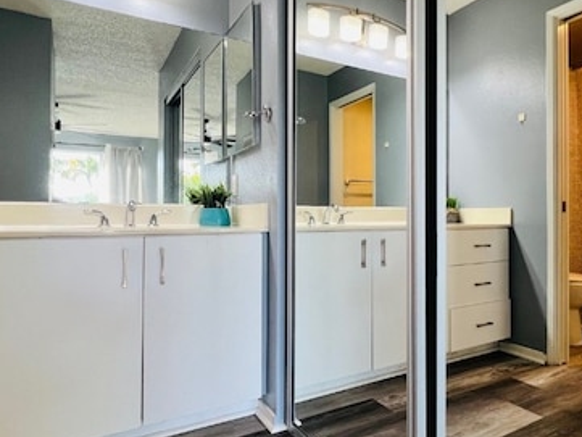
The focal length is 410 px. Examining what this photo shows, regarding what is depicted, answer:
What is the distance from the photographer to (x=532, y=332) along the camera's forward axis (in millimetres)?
2247

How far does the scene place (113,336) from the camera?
1.61m

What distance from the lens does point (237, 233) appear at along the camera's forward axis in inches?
72.0

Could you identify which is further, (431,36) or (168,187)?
(168,187)

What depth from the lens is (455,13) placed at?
2477mm

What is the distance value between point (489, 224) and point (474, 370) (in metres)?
0.89

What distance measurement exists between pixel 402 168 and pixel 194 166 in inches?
51.8

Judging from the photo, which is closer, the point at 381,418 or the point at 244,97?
the point at 381,418

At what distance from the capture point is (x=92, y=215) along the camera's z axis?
2.05 meters

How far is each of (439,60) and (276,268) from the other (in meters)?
1.10

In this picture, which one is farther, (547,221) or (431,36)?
(547,221)

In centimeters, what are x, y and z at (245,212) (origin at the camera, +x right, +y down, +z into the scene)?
(-21, -4, 210)

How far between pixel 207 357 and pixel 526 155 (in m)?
2.09

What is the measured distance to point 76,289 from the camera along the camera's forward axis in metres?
1.56

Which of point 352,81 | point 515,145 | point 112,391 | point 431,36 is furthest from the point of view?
point 515,145

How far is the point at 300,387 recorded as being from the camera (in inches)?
70.8

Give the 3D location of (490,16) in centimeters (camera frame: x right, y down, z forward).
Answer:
(128, -129, 240)

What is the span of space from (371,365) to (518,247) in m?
1.25

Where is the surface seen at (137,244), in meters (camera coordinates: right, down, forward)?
(-0.56, 0.10, 1.65)

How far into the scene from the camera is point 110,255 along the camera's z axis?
1607 millimetres

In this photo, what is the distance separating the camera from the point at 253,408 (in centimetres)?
192

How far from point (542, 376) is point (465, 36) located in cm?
210

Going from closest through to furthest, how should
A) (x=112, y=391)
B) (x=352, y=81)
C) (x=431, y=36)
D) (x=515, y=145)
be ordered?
(x=431, y=36) → (x=112, y=391) → (x=352, y=81) → (x=515, y=145)
